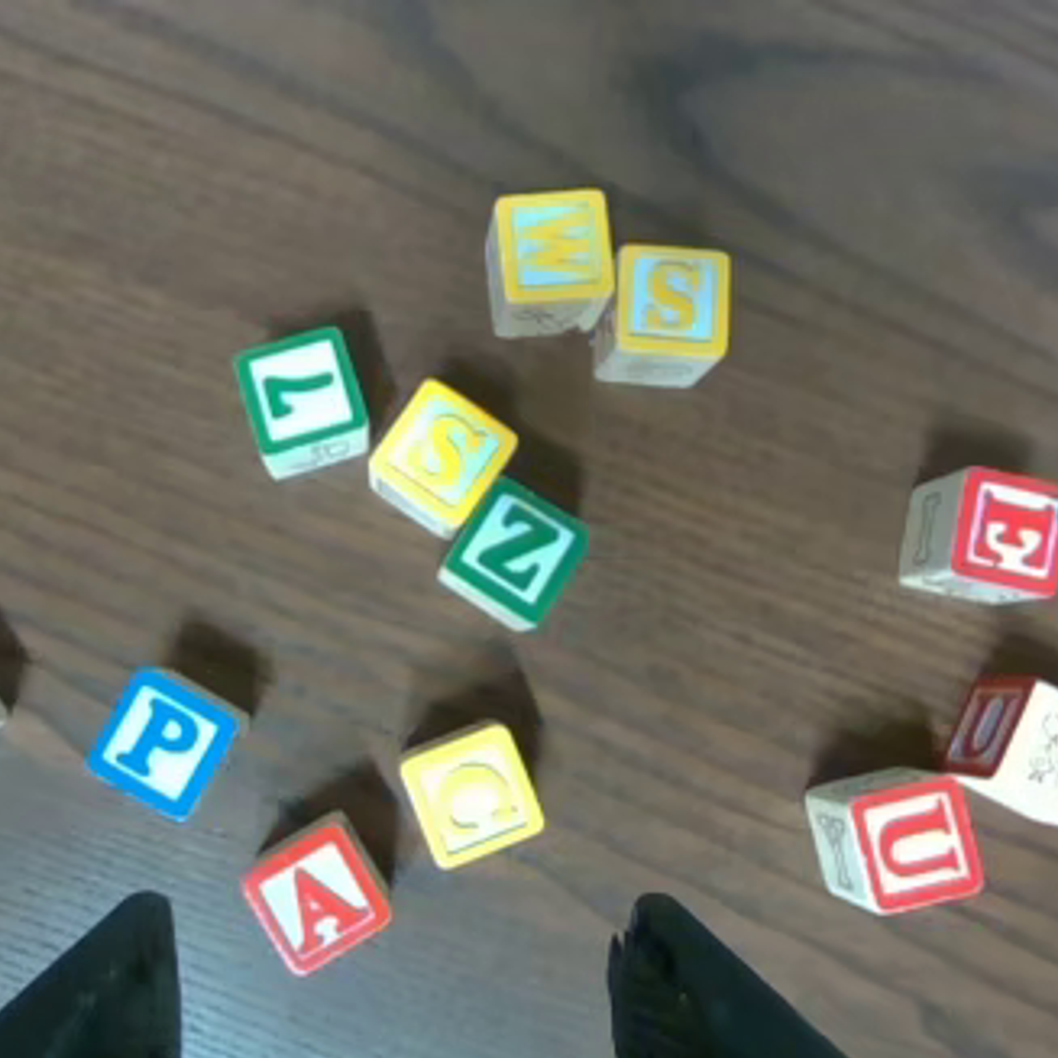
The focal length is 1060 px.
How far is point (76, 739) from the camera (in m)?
0.301
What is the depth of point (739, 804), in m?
0.301
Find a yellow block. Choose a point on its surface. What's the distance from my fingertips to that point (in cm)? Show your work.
Where the fingertips would meet: pixel (379, 955), depth ≈ 9.5 cm
Yellow block: pixel (464, 774), depth ≈ 27.1 cm
Ahead = object depth - fingertip depth = 27.1 - 9.5 = 17.6 cm
Right of the fingertips ≈ 2.0 cm
Down from the fingertips ≈ 1.5 cm
Straight-line distance = √(ahead² + right² + down²) = √(17.6² + 2.0² + 1.5²) = 17.8 cm
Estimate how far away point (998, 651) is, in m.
0.306
